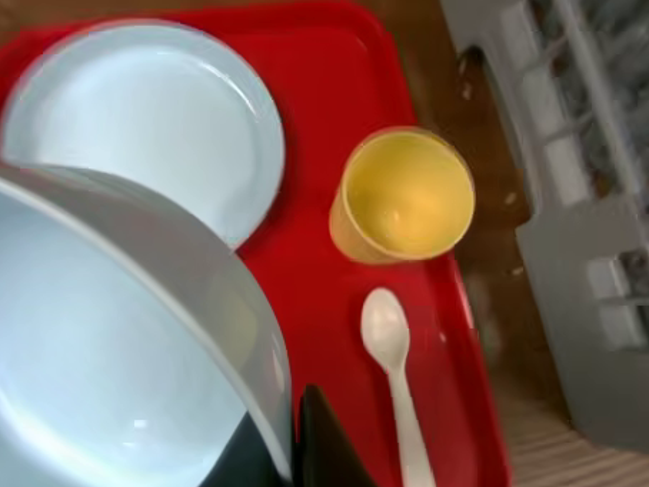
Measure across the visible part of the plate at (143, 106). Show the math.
True span ≈ 18.1 cm
Edge pixels: (31, 69), (282, 165)
Span in the image = √((282 − 31)² + (165 − 69)²) = 269 px
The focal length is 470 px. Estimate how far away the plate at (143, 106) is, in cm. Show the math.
Distance from the camera = focal length × true span / span in the image = 470 × 18.1 / 269 = 31.6 cm
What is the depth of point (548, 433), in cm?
33.4
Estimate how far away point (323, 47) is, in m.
0.366
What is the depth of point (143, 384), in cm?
12.9
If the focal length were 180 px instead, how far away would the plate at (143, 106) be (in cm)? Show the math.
Distance from the camera = focal length × true span / span in the image = 180 × 18.1 / 269 = 12.1 cm
